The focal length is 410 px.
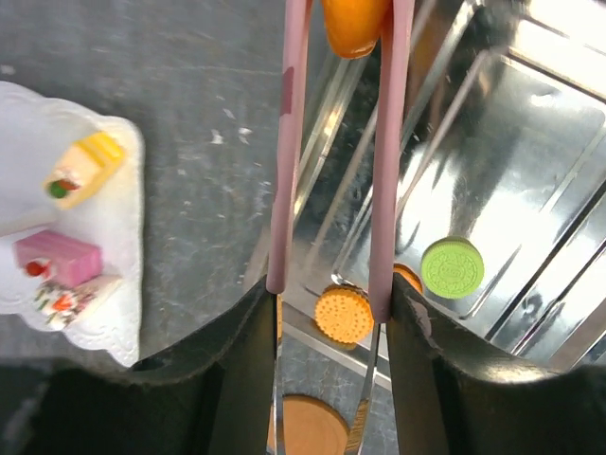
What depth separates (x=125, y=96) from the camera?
340mm

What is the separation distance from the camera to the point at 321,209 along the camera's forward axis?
315 mm

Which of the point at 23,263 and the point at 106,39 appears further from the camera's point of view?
the point at 23,263

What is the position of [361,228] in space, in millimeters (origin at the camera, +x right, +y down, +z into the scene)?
(45, 1, 309)

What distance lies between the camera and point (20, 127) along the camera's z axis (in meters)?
0.36

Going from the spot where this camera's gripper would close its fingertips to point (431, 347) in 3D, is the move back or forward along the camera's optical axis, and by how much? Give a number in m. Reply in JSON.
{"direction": "back", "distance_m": 0.069}

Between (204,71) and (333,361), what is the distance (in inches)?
10.22

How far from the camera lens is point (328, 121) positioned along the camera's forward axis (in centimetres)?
28.6

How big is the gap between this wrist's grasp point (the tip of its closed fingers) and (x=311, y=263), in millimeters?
186

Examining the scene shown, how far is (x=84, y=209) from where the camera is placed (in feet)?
1.29

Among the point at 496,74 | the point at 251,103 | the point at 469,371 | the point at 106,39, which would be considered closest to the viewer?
the point at 469,371

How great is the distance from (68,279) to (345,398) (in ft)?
0.89

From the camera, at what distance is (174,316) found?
1.336 feet

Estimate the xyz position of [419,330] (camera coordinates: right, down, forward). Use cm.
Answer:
(2.6, 2.3, 9.0)

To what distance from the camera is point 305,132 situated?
0.956ft

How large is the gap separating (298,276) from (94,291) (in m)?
0.19

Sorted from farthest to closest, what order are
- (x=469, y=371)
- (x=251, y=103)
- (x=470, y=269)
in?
(x=251, y=103) → (x=470, y=269) → (x=469, y=371)

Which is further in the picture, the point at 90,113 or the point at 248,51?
the point at 90,113

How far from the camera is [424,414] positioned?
7.3 cm

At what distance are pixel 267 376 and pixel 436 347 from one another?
0.144 ft

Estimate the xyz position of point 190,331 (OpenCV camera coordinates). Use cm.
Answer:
(-10.8, 10.1, 40.7)

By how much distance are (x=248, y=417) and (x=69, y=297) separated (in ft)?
1.21

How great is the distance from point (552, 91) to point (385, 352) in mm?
232

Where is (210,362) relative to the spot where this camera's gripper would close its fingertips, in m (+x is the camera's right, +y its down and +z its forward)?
(-0.027, 0.005, -0.076)

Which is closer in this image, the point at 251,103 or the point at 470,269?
the point at 470,269

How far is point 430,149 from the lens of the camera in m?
0.27

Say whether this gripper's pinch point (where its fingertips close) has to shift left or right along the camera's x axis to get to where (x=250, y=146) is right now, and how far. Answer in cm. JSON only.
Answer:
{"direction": "left", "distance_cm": 5.0}
